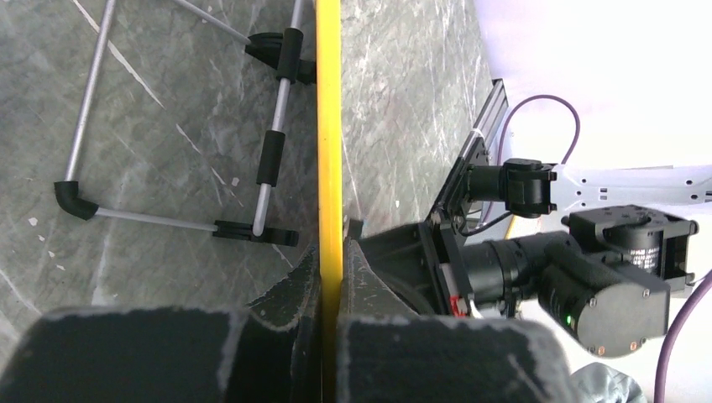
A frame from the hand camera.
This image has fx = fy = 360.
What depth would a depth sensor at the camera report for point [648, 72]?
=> 63.5 centimeters
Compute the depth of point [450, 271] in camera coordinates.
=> 29.7 centimeters
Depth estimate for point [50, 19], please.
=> 19.8 centimeters
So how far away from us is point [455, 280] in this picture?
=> 29.1 centimeters
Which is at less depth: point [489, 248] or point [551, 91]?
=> point [489, 248]
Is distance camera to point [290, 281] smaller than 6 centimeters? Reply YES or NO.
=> NO
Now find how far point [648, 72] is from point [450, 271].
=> 62.7 centimeters
